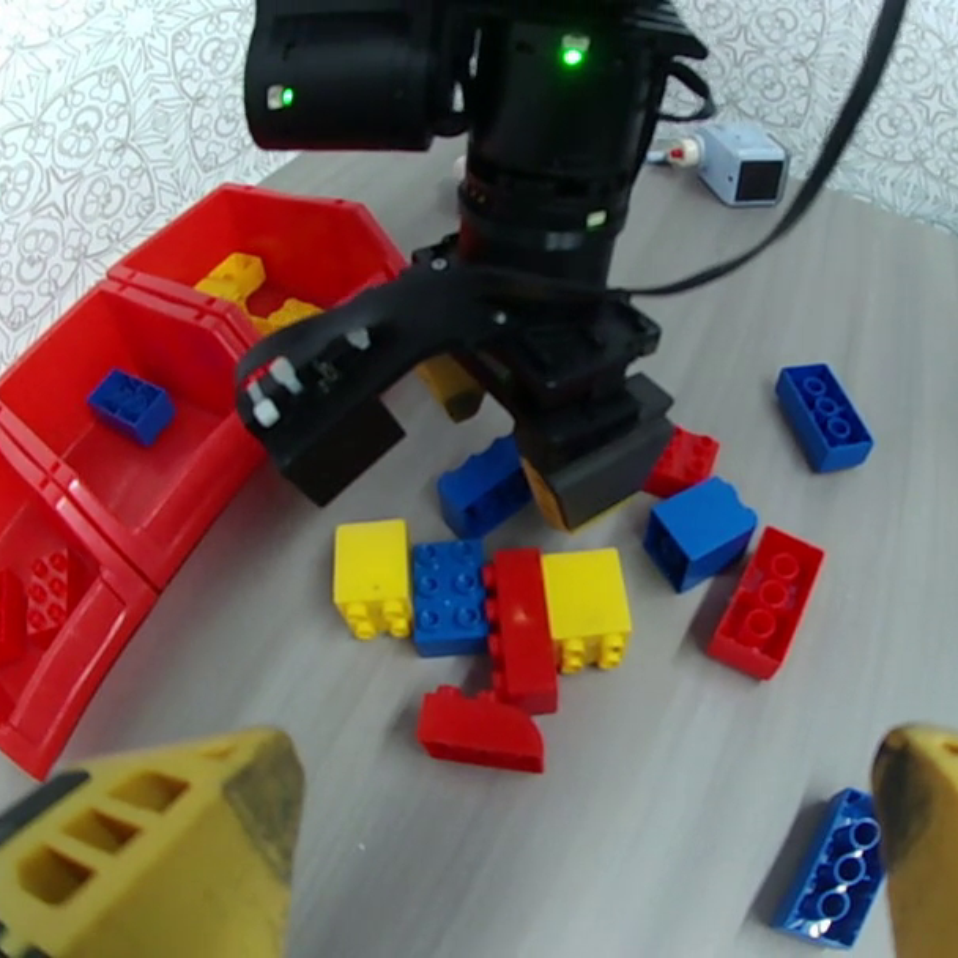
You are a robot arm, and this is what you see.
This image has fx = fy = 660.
1. If something were placed exactly halfway between the yellow brick seen at (371, 550) and the blue brick seen at (834, 440), would it appear to the left of the yellow brick seen at (371, 550)?
No
2. If your eyes travel down the frame, which of the yellow brick seen at (371, 550) or the blue lego seen at (129, 404) is the final one they meet?
The yellow brick
3. Which would survive longer if the image were gradually cropped from the left: the blue lego seen at (129, 404) or the blue brick seen at (834, 440)?
The blue brick
4. If this photo were rotated 90 degrees clockwise, would the blue lego seen at (129, 404) end up above or below the yellow brick seen at (371, 550)?
Above
